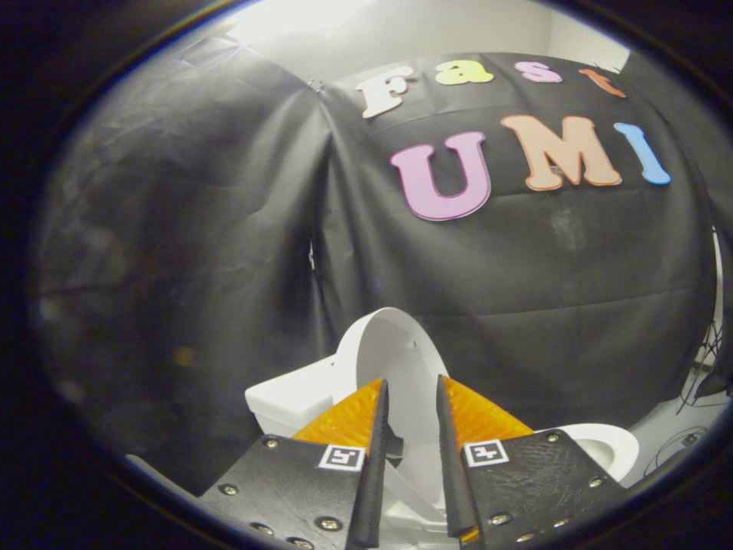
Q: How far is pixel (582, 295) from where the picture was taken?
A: 49.5 cm
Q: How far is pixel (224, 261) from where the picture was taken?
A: 56.4 cm
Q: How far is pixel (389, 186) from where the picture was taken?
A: 82.0 cm
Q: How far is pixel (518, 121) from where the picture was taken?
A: 55.6 cm
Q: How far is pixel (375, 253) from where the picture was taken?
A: 81.7 cm
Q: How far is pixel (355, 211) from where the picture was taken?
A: 84.1 cm
